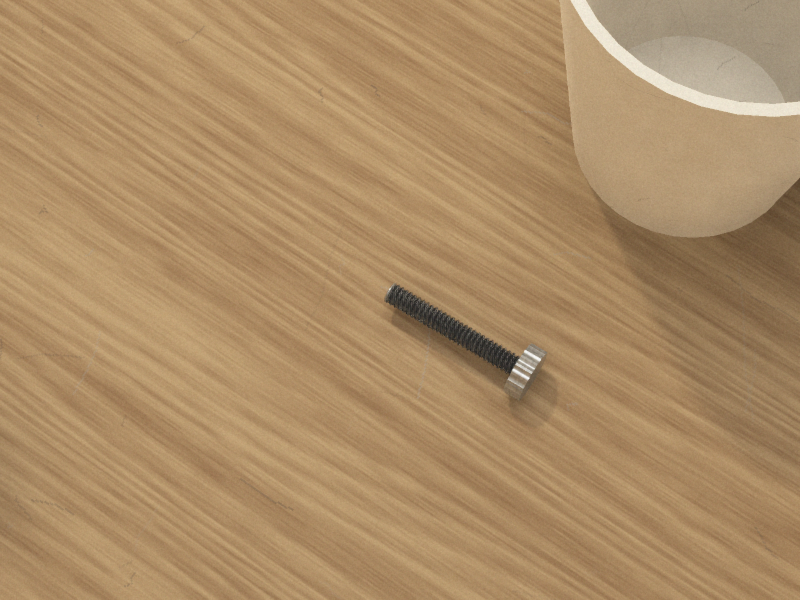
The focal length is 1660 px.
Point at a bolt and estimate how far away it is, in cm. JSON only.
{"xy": [472, 341], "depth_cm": 42.6}
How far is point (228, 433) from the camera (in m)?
0.427
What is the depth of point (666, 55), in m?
0.461
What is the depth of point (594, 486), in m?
0.422
